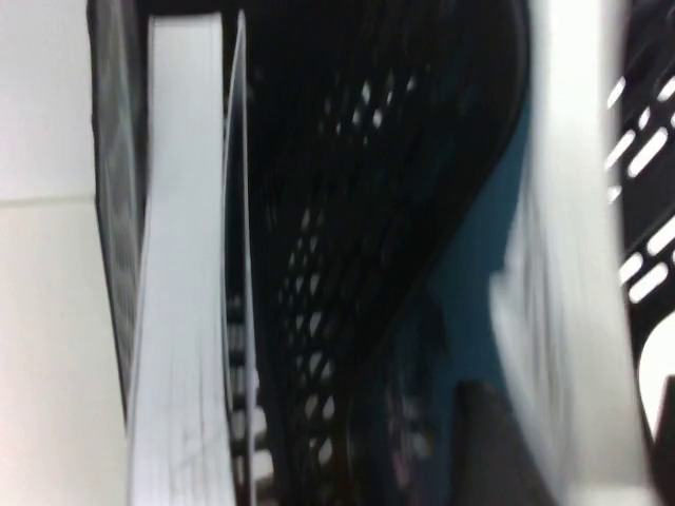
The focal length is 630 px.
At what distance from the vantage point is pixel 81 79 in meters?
0.41

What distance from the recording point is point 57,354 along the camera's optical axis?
1.205 ft

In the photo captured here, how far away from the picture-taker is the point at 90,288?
384mm

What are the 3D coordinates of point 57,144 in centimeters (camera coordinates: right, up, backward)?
(-17.0, 7.2, -39.6)

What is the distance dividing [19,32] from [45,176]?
0.315ft

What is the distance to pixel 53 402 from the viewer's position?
0.36m

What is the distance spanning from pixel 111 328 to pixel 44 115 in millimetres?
140

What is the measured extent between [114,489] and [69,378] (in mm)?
67

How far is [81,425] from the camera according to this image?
360 millimetres

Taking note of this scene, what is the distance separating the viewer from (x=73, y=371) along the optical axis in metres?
0.37

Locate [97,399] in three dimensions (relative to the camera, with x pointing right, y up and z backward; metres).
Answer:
(-0.135, -0.079, -0.367)

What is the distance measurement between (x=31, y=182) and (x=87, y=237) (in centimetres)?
4.6

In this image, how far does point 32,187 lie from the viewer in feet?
1.27

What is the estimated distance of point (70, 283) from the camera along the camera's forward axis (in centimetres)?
38.1
